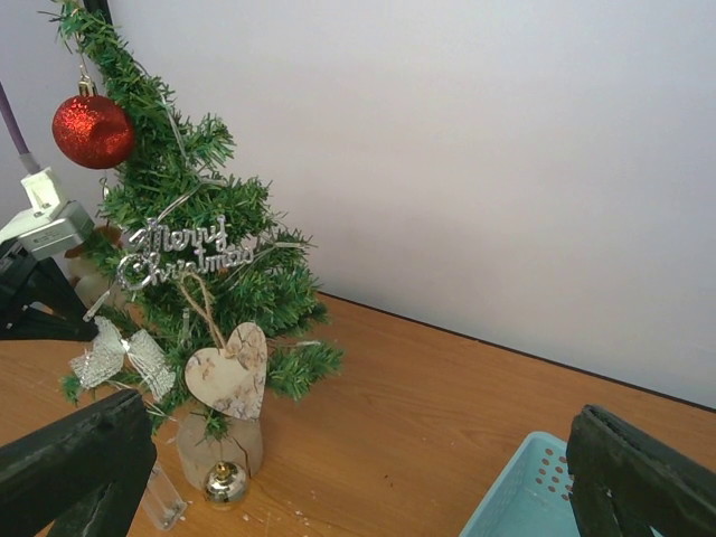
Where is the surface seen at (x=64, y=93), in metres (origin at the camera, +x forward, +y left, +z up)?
(0.797, 0.540, 0.319)

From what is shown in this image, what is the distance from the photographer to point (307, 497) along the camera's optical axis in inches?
19.36

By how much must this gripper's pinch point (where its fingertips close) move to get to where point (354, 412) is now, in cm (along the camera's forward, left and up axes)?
(50.3, 0.6, -16.7)

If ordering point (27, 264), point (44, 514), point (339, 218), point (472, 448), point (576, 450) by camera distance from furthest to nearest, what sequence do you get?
point (339, 218)
point (472, 448)
point (27, 264)
point (576, 450)
point (44, 514)

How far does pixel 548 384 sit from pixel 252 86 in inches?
26.45

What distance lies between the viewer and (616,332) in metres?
0.654

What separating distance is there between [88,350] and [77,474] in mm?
389

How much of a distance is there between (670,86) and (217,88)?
2.205ft

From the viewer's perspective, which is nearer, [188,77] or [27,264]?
[27,264]

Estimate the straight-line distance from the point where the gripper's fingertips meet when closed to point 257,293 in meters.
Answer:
0.268

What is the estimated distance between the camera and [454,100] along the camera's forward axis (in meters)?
0.604

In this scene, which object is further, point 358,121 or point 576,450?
point 358,121

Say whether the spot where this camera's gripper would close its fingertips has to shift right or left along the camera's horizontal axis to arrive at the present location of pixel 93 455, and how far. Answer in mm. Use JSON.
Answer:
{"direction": "left", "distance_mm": 48}

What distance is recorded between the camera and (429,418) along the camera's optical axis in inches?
23.23

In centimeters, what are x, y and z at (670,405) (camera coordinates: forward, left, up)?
(61.9, -44.8, -19.9)

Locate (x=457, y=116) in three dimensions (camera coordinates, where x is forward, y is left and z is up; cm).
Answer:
(61.3, -14.0, 21.0)

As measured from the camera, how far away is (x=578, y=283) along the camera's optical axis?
64.5 cm

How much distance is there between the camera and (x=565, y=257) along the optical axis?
0.636 meters

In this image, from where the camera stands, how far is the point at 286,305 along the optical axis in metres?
0.396

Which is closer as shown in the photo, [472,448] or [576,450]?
[576,450]

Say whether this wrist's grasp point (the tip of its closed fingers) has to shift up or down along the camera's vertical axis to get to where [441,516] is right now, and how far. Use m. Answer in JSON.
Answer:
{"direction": "down", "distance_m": 0.241}

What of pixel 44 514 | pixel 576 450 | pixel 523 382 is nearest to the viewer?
pixel 44 514

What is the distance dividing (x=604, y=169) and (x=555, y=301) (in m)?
0.212

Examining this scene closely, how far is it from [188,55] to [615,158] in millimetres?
701

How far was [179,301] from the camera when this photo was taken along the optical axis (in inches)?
14.23

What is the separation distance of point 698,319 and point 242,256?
61.7 centimetres

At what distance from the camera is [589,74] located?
0.523 m
